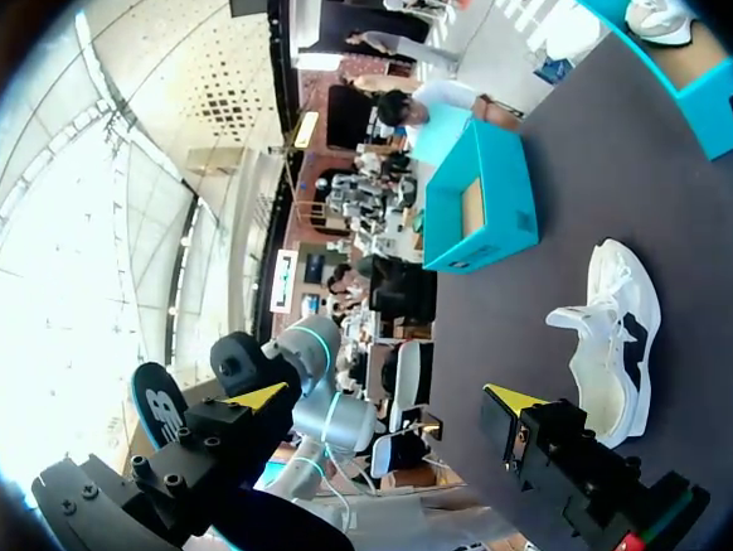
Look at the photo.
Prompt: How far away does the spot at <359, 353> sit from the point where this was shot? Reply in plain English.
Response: The depth is 2.96 m.

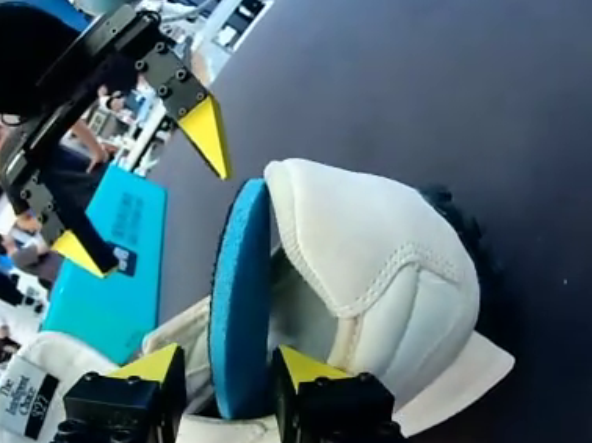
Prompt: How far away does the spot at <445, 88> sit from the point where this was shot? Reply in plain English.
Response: The depth is 0.21 m.

